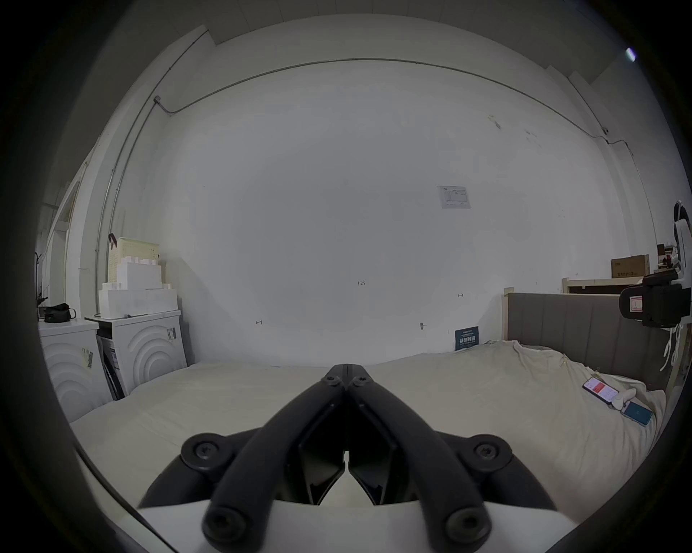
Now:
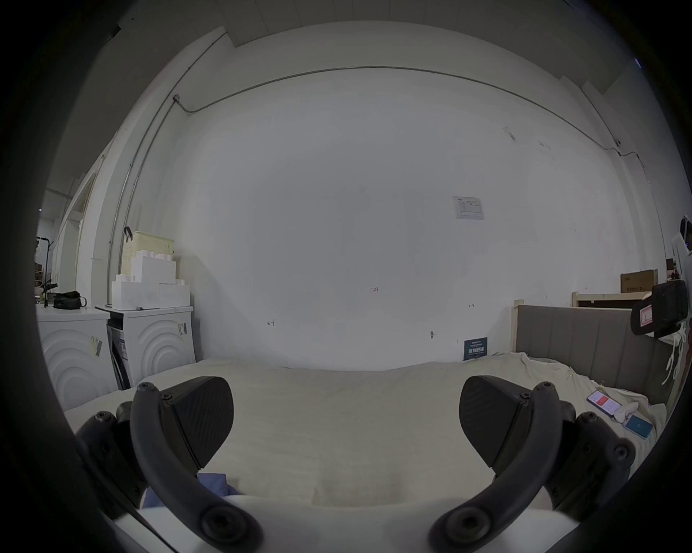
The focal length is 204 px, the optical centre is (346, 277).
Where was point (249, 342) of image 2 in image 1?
[239, 343]
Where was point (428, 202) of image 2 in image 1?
[412, 192]
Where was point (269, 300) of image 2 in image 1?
[255, 299]
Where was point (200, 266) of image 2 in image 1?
[186, 269]
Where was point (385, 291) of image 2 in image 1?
[372, 284]
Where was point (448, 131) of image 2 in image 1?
[431, 120]
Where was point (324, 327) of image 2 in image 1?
[313, 323]
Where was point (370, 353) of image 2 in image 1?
[360, 347]
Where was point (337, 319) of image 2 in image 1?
[325, 315]
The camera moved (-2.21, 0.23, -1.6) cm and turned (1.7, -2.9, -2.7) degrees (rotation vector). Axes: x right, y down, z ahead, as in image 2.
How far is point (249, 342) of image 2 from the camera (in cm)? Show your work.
Match in image 1: (239, 343)
Lens distortion: too large to triangulate
Depth by eye ~ 119.7 cm
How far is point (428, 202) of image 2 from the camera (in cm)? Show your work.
Match in image 1: (412, 192)
Lens distortion: too large to triangulate
Depth by eye ~ 117.9 cm
